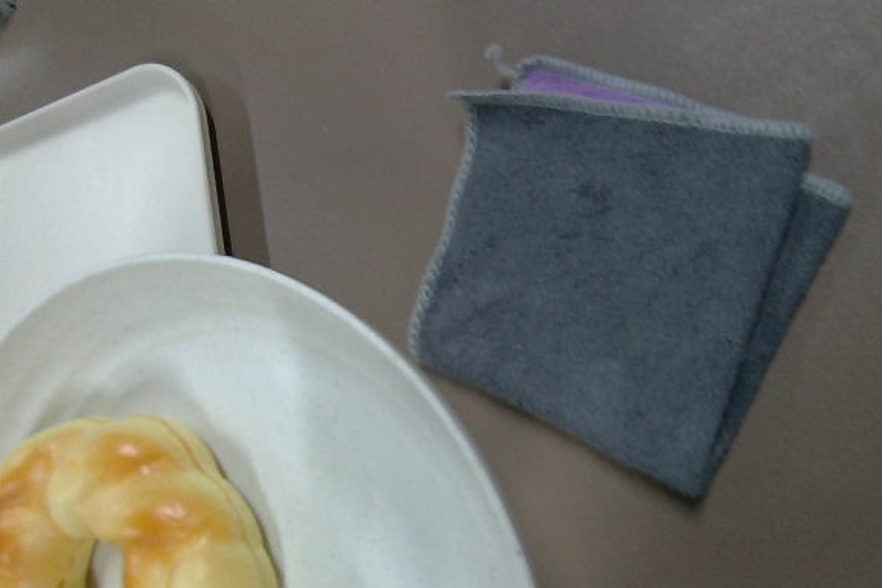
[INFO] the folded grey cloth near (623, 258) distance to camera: 0.258 m
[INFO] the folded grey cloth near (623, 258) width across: 0.138 m
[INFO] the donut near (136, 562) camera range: 0.181 m
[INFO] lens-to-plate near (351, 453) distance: 0.175 m
